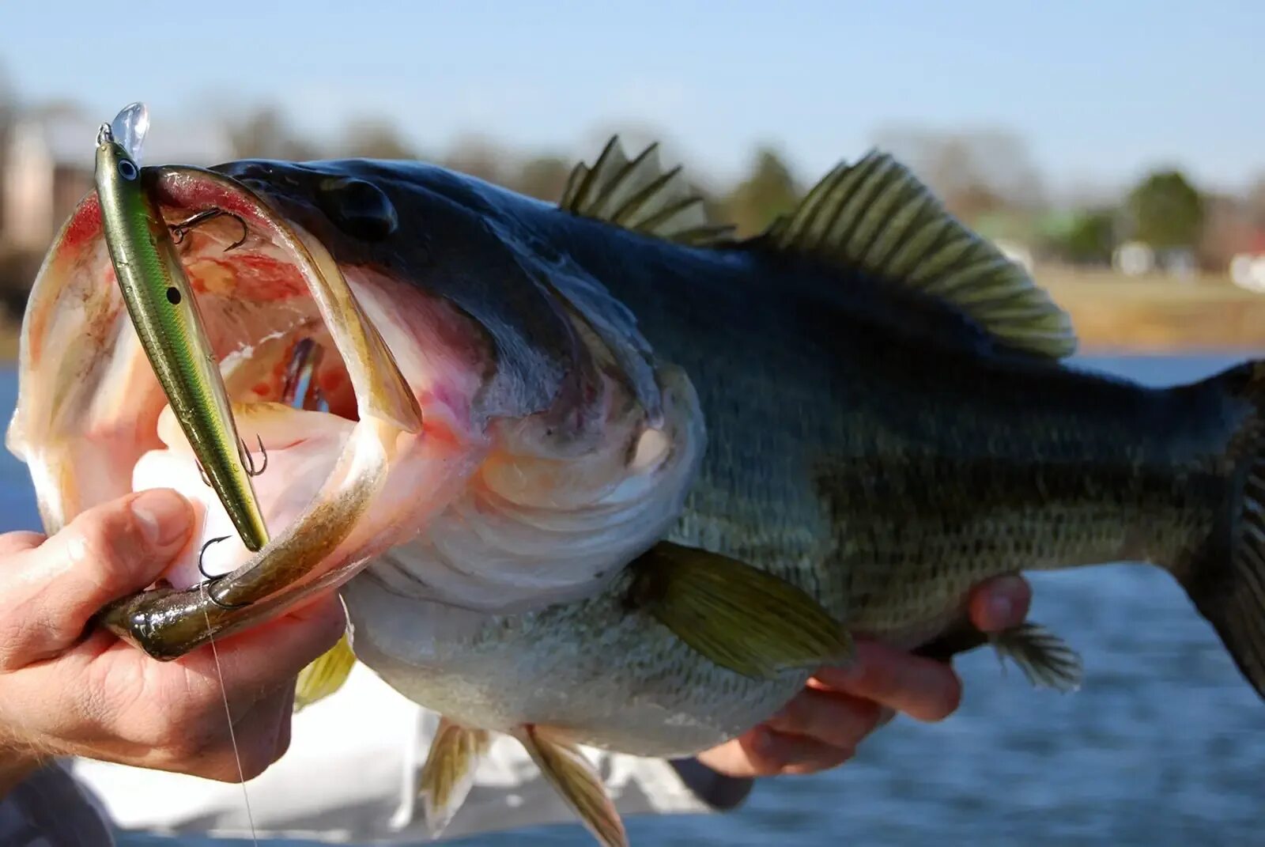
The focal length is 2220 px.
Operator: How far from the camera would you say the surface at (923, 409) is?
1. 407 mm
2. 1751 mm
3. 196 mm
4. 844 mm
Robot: 4. 844 mm
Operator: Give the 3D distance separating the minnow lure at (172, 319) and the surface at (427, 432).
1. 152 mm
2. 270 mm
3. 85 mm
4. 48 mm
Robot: 3. 85 mm
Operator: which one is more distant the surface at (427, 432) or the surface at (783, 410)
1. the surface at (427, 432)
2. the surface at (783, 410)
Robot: 2. the surface at (783, 410)
